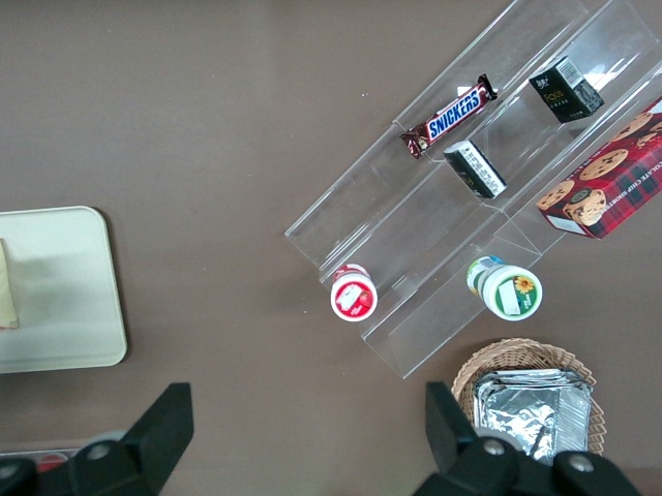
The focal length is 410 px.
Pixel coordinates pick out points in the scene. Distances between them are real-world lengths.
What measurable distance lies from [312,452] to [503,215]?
46.9 cm

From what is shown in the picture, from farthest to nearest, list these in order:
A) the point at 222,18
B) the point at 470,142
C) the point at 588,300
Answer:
the point at 588,300, the point at 222,18, the point at 470,142

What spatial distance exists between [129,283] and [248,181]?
24.2cm

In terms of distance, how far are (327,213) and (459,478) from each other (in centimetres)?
52.7

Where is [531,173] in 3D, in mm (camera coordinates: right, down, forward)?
(266, -99, 566)

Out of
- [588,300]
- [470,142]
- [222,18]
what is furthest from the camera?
[588,300]

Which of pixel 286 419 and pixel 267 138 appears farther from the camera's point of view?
pixel 286 419

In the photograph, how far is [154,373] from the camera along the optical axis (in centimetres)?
64.9

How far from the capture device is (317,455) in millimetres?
662

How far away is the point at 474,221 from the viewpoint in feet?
1.976

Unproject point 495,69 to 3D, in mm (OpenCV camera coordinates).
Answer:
(217, -240, 565)

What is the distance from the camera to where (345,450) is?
660 mm

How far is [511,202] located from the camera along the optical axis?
0.532 meters

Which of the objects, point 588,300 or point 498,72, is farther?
point 588,300

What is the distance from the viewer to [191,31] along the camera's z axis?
56.8cm

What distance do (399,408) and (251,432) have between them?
239mm

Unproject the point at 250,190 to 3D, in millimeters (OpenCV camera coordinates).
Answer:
(-127, -80, 601)

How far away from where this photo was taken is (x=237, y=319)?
631 mm

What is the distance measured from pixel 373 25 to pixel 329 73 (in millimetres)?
87

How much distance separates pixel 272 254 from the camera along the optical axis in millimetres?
615

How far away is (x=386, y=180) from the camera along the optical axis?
1.959ft

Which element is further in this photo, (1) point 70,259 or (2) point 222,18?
(1) point 70,259

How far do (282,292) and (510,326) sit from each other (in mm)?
350
